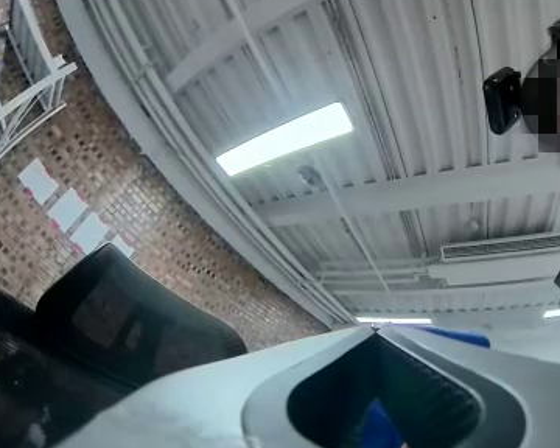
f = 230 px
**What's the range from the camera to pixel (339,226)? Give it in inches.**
105.6 in

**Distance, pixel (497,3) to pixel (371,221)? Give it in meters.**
2.237 m

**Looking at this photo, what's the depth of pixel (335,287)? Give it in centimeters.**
340.9 cm

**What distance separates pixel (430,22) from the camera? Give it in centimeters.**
94.2 cm

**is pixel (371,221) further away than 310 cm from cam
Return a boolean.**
False

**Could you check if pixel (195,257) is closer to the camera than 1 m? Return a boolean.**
False

